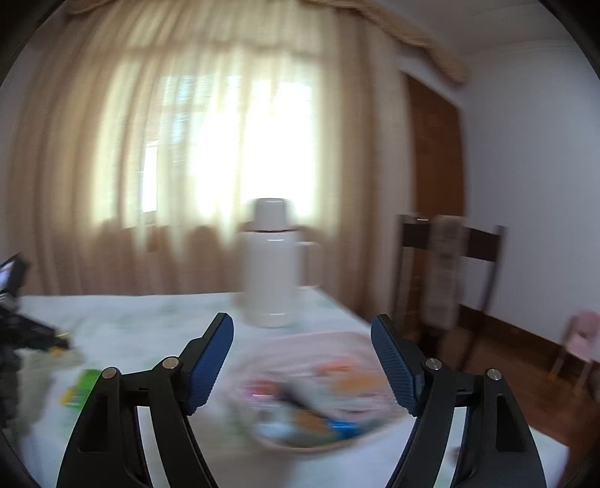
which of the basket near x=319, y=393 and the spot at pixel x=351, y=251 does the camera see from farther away The spot at pixel x=351, y=251
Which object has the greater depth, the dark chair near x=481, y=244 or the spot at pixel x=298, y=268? The dark chair near x=481, y=244
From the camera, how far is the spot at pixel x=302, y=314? 498 millimetres
